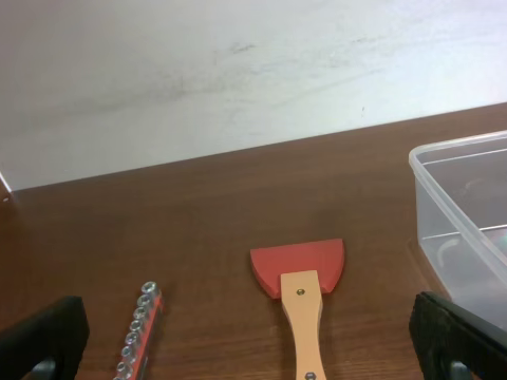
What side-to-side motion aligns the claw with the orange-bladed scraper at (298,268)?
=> Just about 0.045 meters right.
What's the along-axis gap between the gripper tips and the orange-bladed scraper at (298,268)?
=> 0.193 meters along the approach axis.
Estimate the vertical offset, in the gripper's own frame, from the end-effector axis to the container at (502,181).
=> Move 0.054 meters down.
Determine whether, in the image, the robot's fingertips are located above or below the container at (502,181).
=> The robot's fingertips appear below the container at (502,181) in the image.
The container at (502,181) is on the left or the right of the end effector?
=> Easy: right.
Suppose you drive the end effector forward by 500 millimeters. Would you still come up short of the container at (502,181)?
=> no
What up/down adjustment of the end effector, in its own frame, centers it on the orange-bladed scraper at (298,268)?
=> The gripper should go 0.140 meters down.
